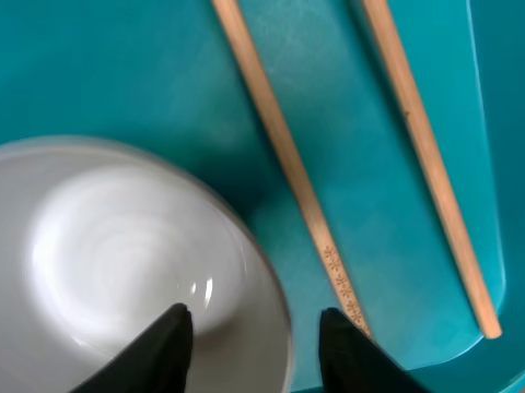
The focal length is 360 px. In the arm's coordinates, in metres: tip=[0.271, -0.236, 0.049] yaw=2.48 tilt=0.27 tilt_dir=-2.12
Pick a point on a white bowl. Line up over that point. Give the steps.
White bowl: at (70, 262)
Going straight down, the gripper lands at: (257, 274)
Gap right in the image ~ -0.070 m
Gap up in the image ~ 0.001 m
Image right, in the arm's axes = (cos(yaw), sin(yaw)) = (cos(2.48), sin(2.48)) = (-0.789, 0.614)
Image up, in the arm's axes = (-sin(yaw), cos(yaw)) = (-0.614, -0.789)
Move = gap right * image right + gap up * image up = -0.070 * (-0.789, 0.614) + 0.001 * (-0.614, -0.789) = (0.055, -0.044) m
Target = tip + move = (0.271, -0.236) + (0.055, -0.044) = (0.326, -0.280) m
Distance to move = sqrt(0.055**2 + (-0.044)**2) = 0.070 m
Lined up to begin with (within 0.02 m)? 0.070 >= 0.02, so no
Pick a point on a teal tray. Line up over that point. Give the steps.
Teal tray: at (125, 66)
Going straight down, the gripper lands at: (257, 274)
Gap right in the image ~ -0.051 m
Gap up in the image ~ 0.074 m
Image right, in the arm's axes = (cos(yaw), sin(yaw)) = (cos(2.48), sin(2.48)) = (-0.789, 0.614)
Image up, in the arm's axes = (-sin(yaw), cos(yaw)) = (-0.614, -0.789)
Move = gap right * image right + gap up * image up = -0.051 * (-0.789, 0.614) + 0.074 * (-0.614, -0.789) = (-0.005, -0.090) m
Target = tip + move = (0.271, -0.236) + (-0.005, -0.090) = (0.266, -0.326) m
Distance to move = sqrt((-0.005)**2 + (-0.090)**2) = 0.090 m
Lined up to begin with (within 0.02 m)? 0.090 >= 0.02, so no
